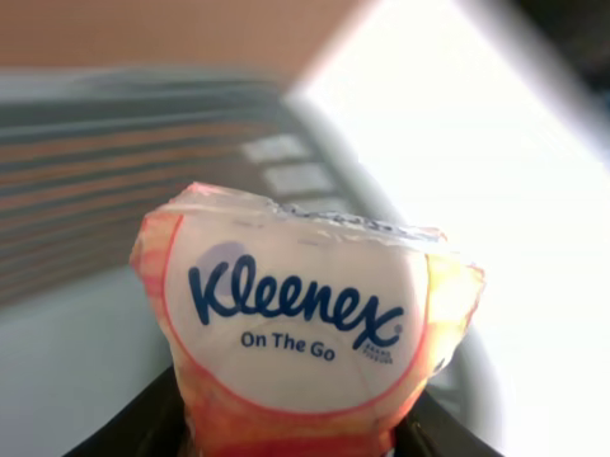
<question>Distance of pixel (x=589, y=94) from the lens?
1: 0.491 m
2: 1.216 m
3: 0.773 m
4: 0.312 m</question>
<answer>1</answer>
<question>What's the range from the camera to pixel (x=37, y=279)?
1: 0.233 m
2: 0.360 m
3: 0.556 m
4: 0.151 m</question>
<answer>2</answer>
<question>Not the pixel distance, the real one: how far is pixel (x=433, y=306) from pixel (x=522, y=260)?
1: 0.757 m
2: 0.371 m
3: 0.530 m</question>
<answer>3</answer>
<question>How far is pixel (x=300, y=403) located from pixel (x=552, y=366)?
1: 1.265 m
2: 0.588 m</question>
<answer>2</answer>
<question>Is pixel (x=433, y=306) set back farther from the camera than pixel (x=416, y=32)?
1: Yes
2: No</question>
<answer>2</answer>
<question>Tell me how far into the scene pixel (x=522, y=260) sits, measured from the camera.
1: 2.459 m
2: 0.245 m
3: 0.528 m
4: 1.139 m</question>
<answer>3</answer>
<question>So how far is pixel (x=589, y=94) from pixel (x=416, y=32)?
1: 0.441 m
2: 0.917 m
3: 0.212 m</question>
<answer>3</answer>
